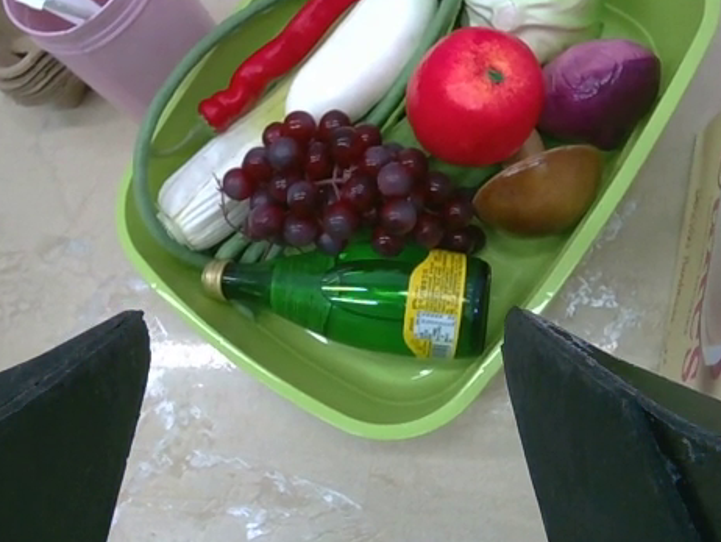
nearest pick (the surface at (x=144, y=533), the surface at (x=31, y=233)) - The surface at (x=144, y=533).
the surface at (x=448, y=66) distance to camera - 33 cm.
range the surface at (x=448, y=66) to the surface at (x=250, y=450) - 28 cm.
